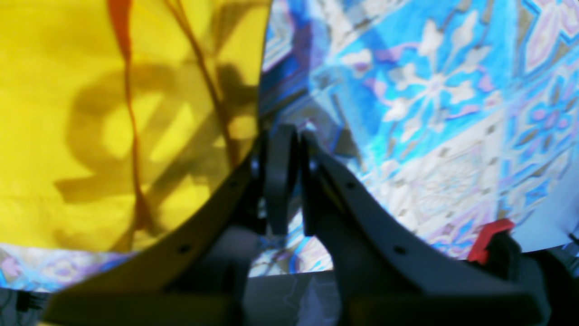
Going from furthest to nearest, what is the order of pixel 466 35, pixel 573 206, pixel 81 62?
pixel 573 206, pixel 466 35, pixel 81 62

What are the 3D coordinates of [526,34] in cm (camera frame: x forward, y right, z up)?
(12.7, 12.4, 6.7)

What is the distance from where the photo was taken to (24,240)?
0.373 feet

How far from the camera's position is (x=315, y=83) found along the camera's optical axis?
0.364 ft

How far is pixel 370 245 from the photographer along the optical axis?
62 mm

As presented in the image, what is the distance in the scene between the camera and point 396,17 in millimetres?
105

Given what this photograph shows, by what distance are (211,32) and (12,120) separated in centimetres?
7.8

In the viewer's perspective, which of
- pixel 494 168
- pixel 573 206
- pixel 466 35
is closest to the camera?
pixel 466 35

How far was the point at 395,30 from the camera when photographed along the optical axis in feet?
0.352

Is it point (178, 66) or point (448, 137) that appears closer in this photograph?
point (178, 66)

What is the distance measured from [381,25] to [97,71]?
0.364 ft

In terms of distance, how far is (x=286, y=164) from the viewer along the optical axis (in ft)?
0.285

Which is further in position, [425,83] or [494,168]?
[494,168]

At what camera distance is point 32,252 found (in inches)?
4.68

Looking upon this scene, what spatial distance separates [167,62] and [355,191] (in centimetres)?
8.2

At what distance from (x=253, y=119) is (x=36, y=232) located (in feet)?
0.373

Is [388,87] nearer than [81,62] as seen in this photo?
No

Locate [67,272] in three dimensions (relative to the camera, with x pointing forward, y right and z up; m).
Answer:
(0.131, -0.118, -0.058)

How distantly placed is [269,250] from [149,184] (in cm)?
8.7

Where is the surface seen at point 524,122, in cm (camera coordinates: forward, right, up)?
(16.4, 15.8, 2.7)

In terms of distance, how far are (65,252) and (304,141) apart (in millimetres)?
132

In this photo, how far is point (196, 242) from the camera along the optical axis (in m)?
0.063

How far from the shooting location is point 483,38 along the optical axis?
0.397 ft
